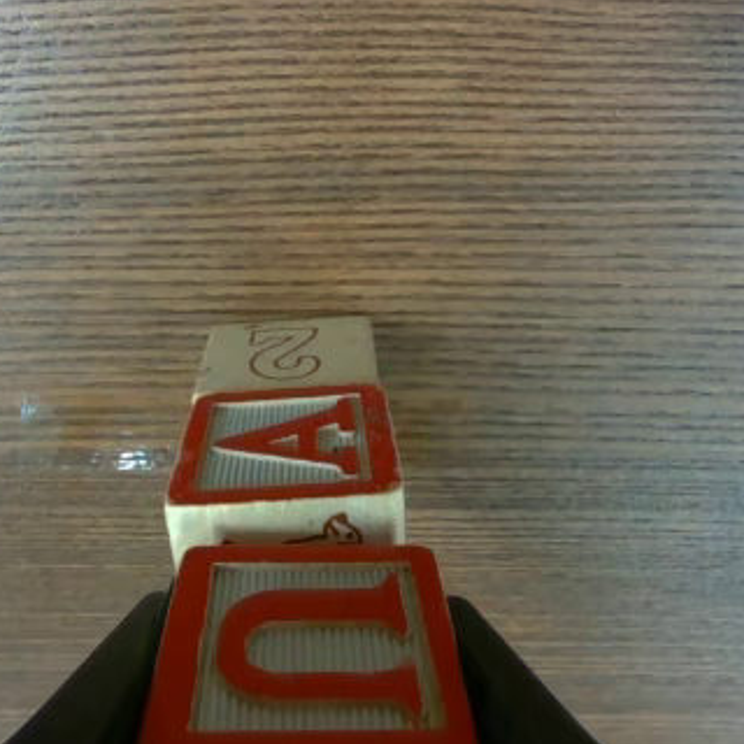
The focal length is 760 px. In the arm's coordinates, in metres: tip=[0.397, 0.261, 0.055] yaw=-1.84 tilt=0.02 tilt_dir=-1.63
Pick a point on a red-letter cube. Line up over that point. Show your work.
Red-letter cube: pixel (305, 673)
Spot straight below the gripper: (307, 396)
Error right in the picture: about -0.001 m
Error up in the picture: about 0.011 m (as if seen from straight overhead; perspective puts the point's pixel below the landing spot)
Picture right, in the arm's axes = (cos(yaw), sin(yaw)) = (cos(-1.84), sin(-1.84)) = (-0.266, -0.964)
Picture up, in the arm's axes = (-sin(yaw), cos(yaw)) = (0.964, -0.266)
Move = error right * picture right + error up * picture up = -0.001 * (-0.266, -0.964) + 0.011 * (0.964, -0.266) = (0.011, -0.002) m
Target = tip + move = (0.397, 0.261) + (0.011, -0.002) = (0.408, 0.259) m
Length of the move = sqrt(0.011^2 + (-0.002)^2) = 0.011 m
Lined up before the move (within 0.02 m)? 0.011 < 0.02, so yes
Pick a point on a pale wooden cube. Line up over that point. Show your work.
Pale wooden cube: pixel (284, 477)
Spot straight below the gripper: (307, 396)
Error right in the picture: about -0.004 m
Error up in the picture: about 0.017 m (as if seen from straight overhead; perspective puts the point's pixel below the landing spot)
Picture right, in the arm's axes = (cos(yaw), sin(yaw)) = (cos(-1.84), sin(-1.84)) = (-0.266, -0.964)
Picture up, in the arm's axes = (-sin(yaw), cos(yaw)) = (0.964, -0.266)
Move = error right * picture right + error up * picture up = -0.004 * (-0.266, -0.964) + 0.017 * (0.964, -0.266) = (0.017, -0.001) m
Target = tip + move = (0.397, 0.261) + (0.017, -0.001) = (0.414, 0.260) m
Length of the move = sqrt(0.017^2 + (-0.001)^2) = 0.017 m
Lined up before the move (within 0.02 m)? 0.017 < 0.02, so yes
